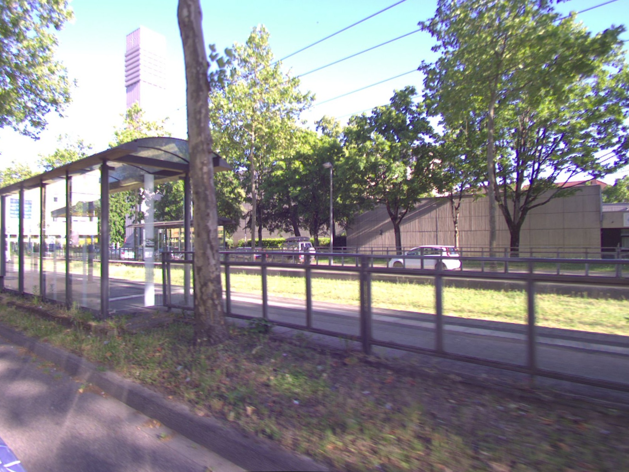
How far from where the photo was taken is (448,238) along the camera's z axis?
3819 cm

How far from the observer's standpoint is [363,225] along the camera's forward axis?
142 feet

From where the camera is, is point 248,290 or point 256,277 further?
point 256,277

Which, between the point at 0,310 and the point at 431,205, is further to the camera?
the point at 431,205

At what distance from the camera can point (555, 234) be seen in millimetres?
33278

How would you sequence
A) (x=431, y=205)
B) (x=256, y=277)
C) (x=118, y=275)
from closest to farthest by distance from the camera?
1. (x=256, y=277)
2. (x=118, y=275)
3. (x=431, y=205)

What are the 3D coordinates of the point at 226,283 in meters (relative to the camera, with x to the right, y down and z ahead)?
(-3.20, 1.68, 14.08)

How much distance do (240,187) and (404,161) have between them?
54.4 feet

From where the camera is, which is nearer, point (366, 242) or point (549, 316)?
point (549, 316)

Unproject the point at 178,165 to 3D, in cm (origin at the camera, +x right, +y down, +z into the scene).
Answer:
(-231, -116, 651)

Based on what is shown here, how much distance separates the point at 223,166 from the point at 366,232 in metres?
37.5

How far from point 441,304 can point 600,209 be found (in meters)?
30.0

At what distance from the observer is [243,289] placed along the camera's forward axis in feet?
39.8

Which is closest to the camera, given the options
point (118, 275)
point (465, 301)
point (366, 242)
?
point (465, 301)

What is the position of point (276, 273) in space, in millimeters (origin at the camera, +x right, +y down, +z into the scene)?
(-1578, 1525, 16292)

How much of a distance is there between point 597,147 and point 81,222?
29859 millimetres

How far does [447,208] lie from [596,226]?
11.4 meters

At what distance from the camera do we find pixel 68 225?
639cm

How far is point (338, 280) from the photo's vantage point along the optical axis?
14376mm

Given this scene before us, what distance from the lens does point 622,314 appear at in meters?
7.79

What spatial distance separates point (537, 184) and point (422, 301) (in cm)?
2456

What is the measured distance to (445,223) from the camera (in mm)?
38326

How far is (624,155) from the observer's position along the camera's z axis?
27159 millimetres
